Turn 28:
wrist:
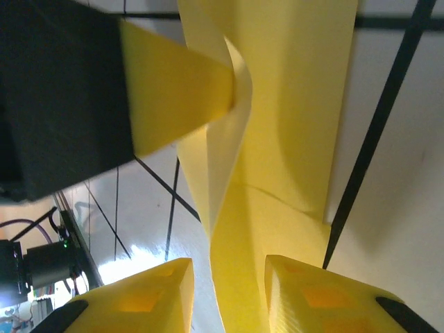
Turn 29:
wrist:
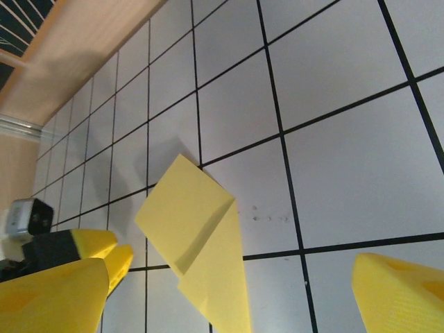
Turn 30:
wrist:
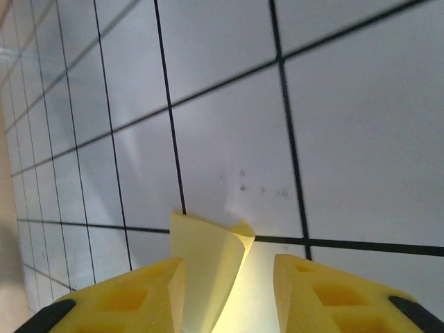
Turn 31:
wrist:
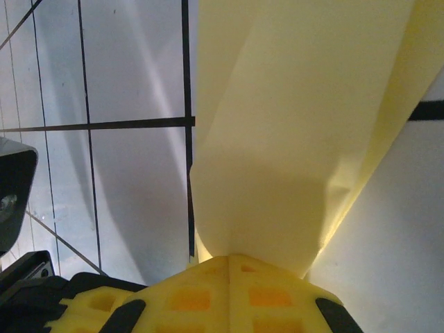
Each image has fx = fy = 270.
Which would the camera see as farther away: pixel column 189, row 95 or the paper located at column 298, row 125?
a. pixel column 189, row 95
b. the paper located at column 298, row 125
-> a
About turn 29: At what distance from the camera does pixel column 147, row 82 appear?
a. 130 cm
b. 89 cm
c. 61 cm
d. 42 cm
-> d
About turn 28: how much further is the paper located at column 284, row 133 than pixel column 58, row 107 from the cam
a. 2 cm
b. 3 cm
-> b
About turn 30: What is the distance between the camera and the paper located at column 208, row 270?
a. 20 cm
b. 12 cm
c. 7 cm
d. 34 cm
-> a
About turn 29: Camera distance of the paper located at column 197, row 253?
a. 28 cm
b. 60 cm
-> a
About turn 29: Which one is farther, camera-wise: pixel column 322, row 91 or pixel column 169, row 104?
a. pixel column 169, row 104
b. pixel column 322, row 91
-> a
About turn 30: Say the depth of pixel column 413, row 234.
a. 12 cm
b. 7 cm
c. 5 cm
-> a
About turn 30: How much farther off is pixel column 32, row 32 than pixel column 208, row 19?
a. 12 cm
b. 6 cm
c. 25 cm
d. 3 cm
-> c
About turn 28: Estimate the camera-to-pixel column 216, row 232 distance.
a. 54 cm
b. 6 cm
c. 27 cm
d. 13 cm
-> d
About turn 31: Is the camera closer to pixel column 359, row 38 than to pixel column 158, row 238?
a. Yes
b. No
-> a
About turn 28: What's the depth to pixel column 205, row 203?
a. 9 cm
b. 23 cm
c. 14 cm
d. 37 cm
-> c
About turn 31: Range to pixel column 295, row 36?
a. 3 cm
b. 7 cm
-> b
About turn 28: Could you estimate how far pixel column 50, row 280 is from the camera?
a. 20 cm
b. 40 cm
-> b
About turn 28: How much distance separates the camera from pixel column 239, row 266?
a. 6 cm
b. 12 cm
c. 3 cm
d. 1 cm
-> b
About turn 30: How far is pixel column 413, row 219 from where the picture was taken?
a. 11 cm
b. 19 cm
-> a
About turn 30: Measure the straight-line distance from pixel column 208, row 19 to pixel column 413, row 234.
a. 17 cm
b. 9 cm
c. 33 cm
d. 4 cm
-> a
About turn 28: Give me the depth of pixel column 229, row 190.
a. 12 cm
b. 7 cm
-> a
